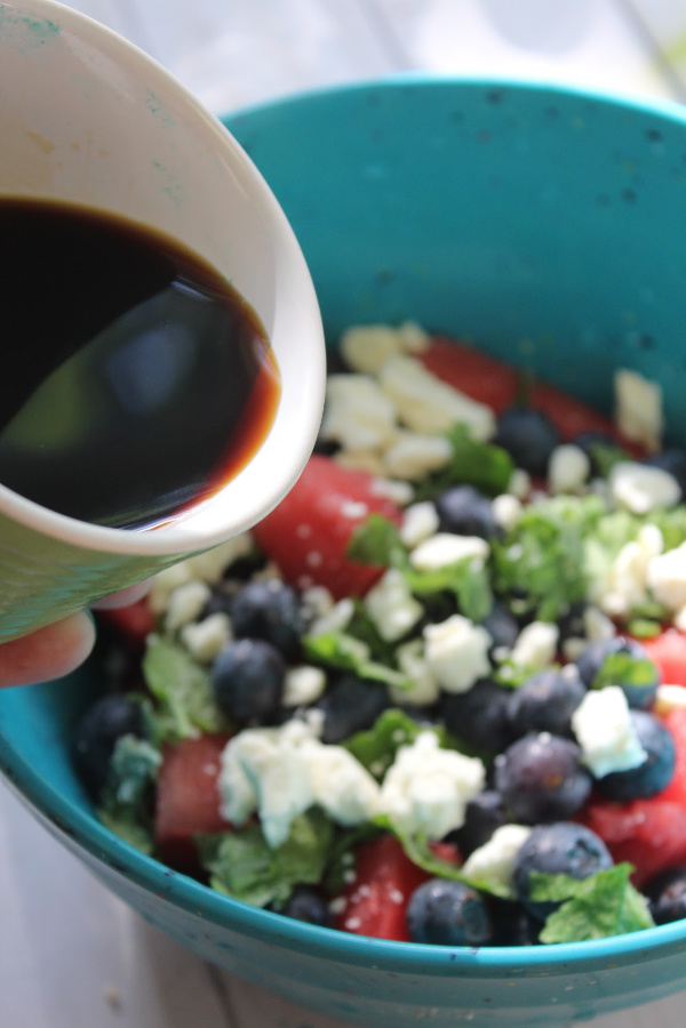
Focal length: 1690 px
> Could you estimate how far the crumbled white cheese at pixel column 266, row 778 is from the camera? (Unit: cm)
Close to 26.5 centimetres.
> Looking at this photo, what's the depth of the blueberry at pixel column 558, row 859? (Unit: cm)
That's 25.3 centimetres.
> Depth of the feta cheese crumble at pixel column 429, row 787 from the viewer? (Unit: cm)
It's 26.4 centimetres away.
> At what distance from the camera does the green mint leaf at pixel column 265, row 864 appear? (Unit: cm)
The depth is 26.5 centimetres.
> the depth at the spot at pixel column 479, row 642? (Unit: cm)
It's roughly 28.1 centimetres from the lens.
> Which of the spot at pixel column 583, row 368 and the spot at pixel column 180, row 699 is the camera farther from?
It's the spot at pixel column 583, row 368.
> distance camera the spot at pixel column 325, row 593
(Unit: cm)
That's 29.9 centimetres.
> how far is it the blueberry at pixel column 558, row 859 to the feta cheese crumble at pixel column 429, row 787
(Unit: cm)
My estimate is 2.4 centimetres.
